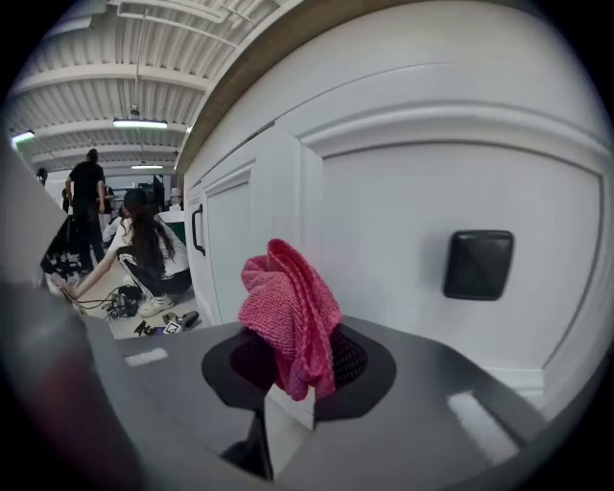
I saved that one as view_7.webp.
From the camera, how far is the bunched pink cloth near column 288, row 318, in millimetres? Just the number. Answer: 69
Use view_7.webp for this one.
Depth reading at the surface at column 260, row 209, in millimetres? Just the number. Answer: 141
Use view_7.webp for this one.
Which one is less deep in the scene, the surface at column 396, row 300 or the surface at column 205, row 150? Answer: surface at column 396, row 300
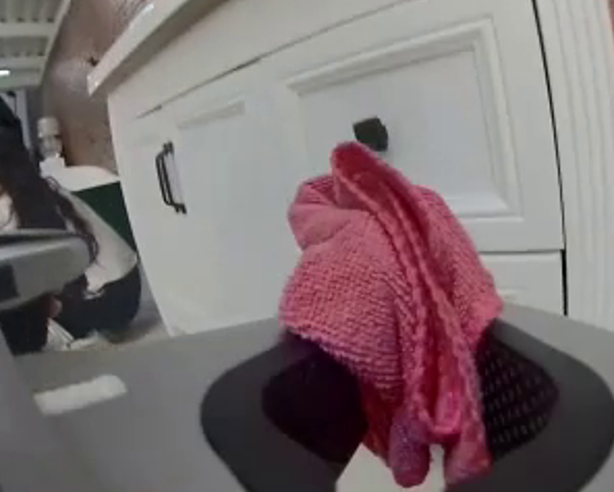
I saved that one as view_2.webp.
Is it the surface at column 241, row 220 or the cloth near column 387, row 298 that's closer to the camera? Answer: cloth near column 387, row 298
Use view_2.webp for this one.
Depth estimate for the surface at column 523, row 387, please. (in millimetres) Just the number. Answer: 62
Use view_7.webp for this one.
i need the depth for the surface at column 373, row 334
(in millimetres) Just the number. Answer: 64
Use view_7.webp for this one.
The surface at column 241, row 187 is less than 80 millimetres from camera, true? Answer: No.
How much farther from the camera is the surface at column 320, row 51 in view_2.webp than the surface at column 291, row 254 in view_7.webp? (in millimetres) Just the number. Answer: 168
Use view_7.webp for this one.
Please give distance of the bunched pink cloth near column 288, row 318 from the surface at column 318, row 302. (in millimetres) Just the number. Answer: 18
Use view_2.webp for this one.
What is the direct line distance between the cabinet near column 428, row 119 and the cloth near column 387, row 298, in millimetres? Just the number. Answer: 198
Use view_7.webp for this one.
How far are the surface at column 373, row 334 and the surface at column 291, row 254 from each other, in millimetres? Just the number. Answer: 67
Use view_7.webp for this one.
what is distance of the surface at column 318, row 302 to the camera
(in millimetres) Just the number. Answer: 75
